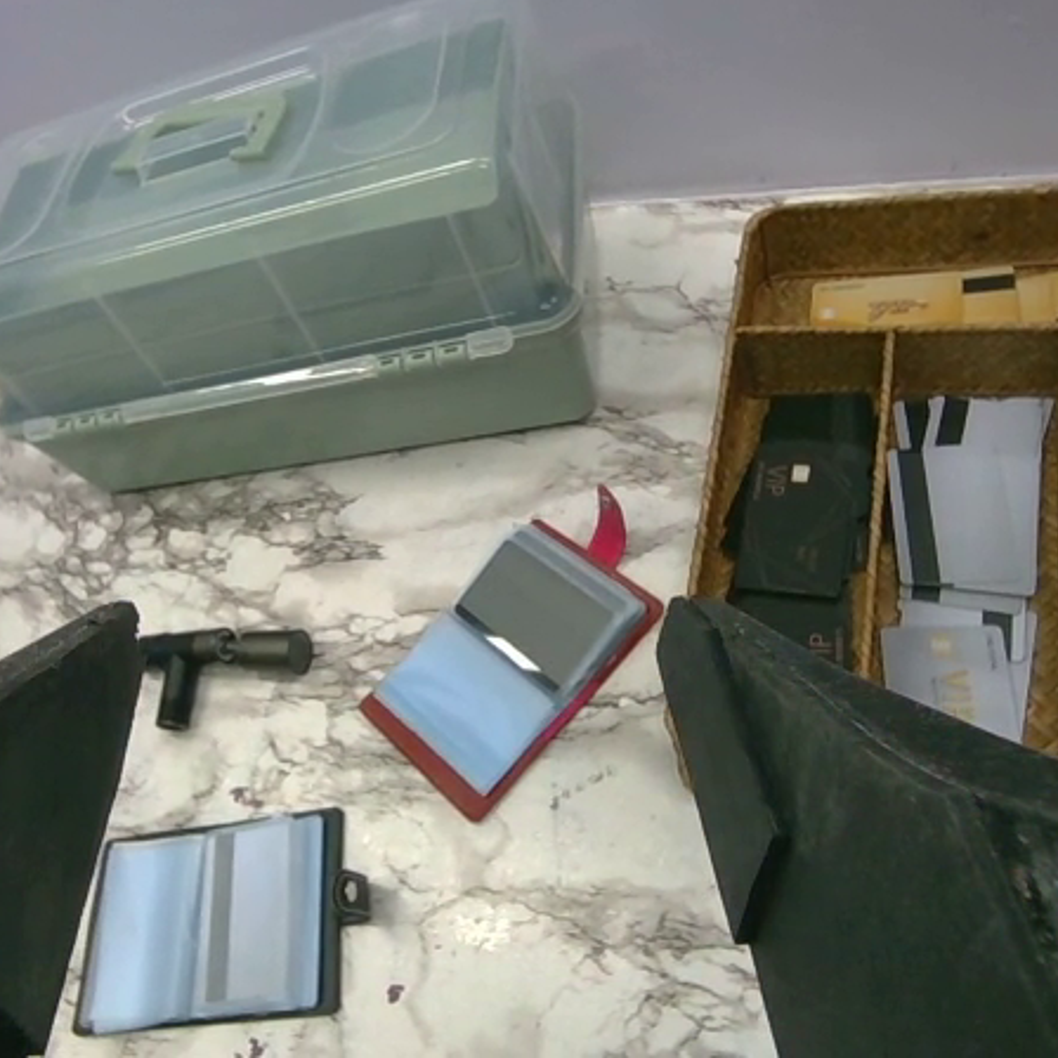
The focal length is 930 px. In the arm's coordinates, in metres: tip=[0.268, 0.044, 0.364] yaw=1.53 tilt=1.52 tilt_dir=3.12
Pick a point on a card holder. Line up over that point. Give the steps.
Card holder: pixel (544, 622)
Where the gripper would land: (698, 980)
Error right in the picture ≈ -0.052 m
Error up in the picture ≈ 0.182 m
Picture right, in the arm's axes = (cos(yaw), sin(yaw)) = (cos(1.53), sin(1.53)) = (0.041, 0.999)
Picture up, in the arm's axes = (-sin(yaw), cos(yaw)) = (-0.999, 0.041)
Move = error right * picture right + error up * picture up = -0.052 * (0.041, 0.999) + 0.182 * (-0.999, 0.041) = (-0.184, -0.044) m
New position = tip + move = (0.268, 0.044) + (-0.184, -0.044) = (0.084, 0.000) m
Distance to move = sqrt((-0.184)^2 + (-0.044)^2) = 0.189 m
Lined up to begin with (within 0.02 m)? 0.189 >= 0.02, so no
